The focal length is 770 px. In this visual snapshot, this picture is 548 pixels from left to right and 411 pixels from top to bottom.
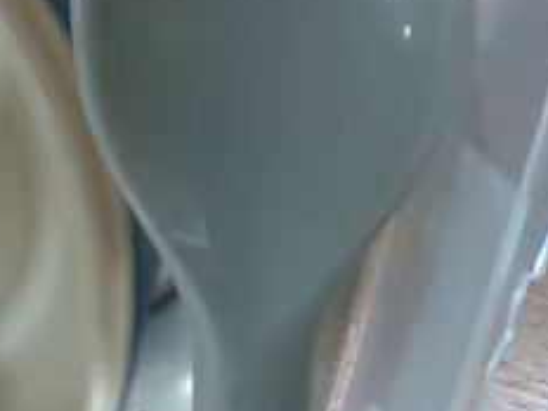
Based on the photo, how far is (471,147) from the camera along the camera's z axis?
0.19 meters

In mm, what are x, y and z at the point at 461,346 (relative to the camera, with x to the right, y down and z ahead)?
(49, 37, 205)

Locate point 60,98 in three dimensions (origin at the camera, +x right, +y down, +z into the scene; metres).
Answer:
(-0.044, -0.022, 0.157)

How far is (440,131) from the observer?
0.607 ft

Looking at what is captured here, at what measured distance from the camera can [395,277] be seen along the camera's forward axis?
0.20m

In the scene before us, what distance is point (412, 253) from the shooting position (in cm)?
19.7

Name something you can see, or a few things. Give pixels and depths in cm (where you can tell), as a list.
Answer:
- white fork (154, 388): 21.4 cm
- pale grey spoon (261, 46)

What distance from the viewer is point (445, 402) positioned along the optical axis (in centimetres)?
21.0

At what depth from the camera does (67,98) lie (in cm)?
15.7

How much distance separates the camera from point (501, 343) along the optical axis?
0.20 metres

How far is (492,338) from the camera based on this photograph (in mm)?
204
